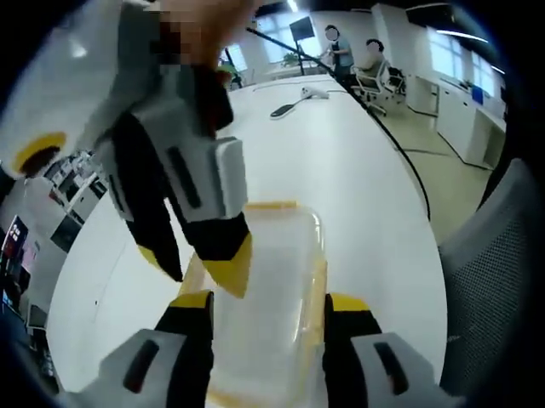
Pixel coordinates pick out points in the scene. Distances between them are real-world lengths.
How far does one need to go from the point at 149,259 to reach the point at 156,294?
161 mm

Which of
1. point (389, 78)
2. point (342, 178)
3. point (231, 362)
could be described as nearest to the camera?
point (231, 362)

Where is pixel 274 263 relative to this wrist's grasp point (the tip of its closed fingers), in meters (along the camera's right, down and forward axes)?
(0.008, 0.013, 0.087)

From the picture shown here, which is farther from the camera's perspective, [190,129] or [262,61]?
[262,61]

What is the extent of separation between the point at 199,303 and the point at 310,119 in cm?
52.7

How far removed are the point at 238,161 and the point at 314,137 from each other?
373mm

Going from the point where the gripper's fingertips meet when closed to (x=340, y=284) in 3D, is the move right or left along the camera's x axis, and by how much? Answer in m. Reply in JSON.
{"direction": "right", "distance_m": 0.079}

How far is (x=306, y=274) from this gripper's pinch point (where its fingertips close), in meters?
0.083

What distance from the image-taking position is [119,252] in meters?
0.302

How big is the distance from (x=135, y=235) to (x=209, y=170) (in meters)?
0.089

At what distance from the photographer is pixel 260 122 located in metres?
0.542

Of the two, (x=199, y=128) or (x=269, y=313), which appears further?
(x=269, y=313)

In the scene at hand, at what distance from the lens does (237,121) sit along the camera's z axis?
62.0cm

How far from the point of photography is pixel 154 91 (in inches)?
1.77

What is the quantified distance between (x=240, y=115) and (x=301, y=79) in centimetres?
78.5

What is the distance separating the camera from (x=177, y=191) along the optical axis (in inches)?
2.69

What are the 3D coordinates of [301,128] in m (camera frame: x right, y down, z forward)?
(0.084, -0.217, 0.438)

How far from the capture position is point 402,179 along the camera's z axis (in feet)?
0.804

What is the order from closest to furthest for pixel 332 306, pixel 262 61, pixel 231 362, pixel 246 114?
pixel 332 306 < pixel 231 362 < pixel 246 114 < pixel 262 61

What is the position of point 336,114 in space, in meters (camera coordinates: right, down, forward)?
(0.205, -0.296, 0.468)

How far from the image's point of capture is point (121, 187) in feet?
0.259

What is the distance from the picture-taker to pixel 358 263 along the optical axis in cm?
18.3

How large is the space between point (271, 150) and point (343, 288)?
32.5 cm

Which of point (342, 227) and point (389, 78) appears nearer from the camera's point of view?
point (342, 227)

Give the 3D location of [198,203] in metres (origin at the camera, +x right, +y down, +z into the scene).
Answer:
(-0.029, -0.003, 0.070)

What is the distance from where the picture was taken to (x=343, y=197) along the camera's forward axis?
0.252 m

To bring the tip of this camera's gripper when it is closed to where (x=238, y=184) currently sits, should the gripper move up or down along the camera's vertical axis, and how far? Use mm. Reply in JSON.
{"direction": "up", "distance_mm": 61}
